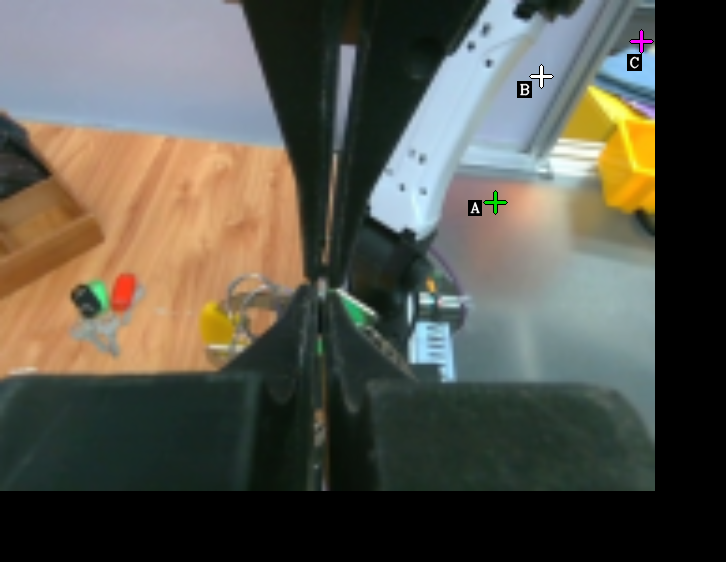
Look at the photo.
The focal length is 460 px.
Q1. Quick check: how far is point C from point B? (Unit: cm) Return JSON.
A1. {"result_cm": 148.7}

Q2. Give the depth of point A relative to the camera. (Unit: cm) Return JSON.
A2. {"result_cm": 65.8}

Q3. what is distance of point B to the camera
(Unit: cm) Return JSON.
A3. {"result_cm": 63.8}

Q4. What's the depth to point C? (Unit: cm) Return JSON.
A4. {"result_cm": 171.5}

